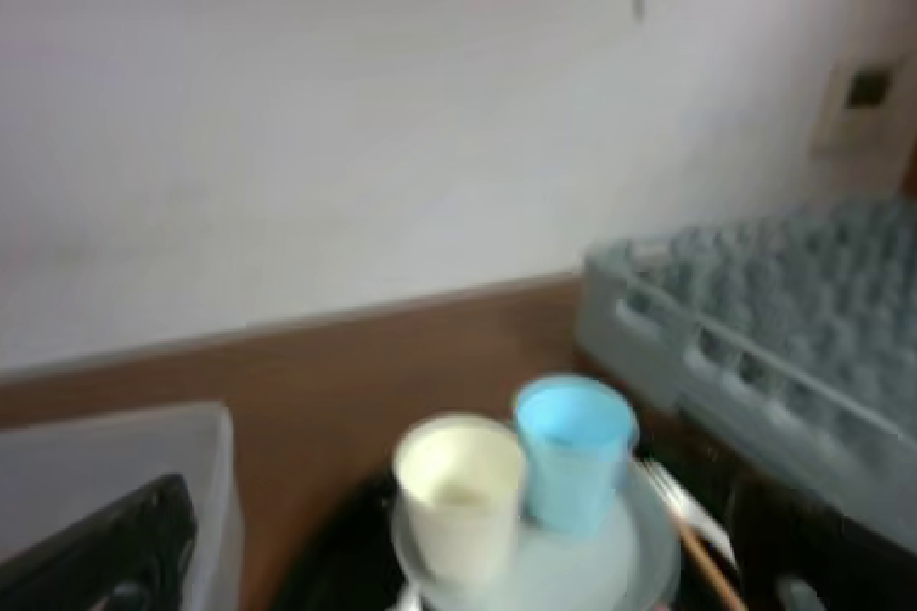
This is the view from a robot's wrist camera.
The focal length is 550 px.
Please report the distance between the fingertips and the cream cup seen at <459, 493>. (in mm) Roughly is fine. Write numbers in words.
Two hundred ninety-two millimetres.
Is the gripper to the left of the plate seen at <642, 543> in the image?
Yes.
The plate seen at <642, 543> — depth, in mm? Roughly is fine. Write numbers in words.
Three hundred seventy-two millimetres.
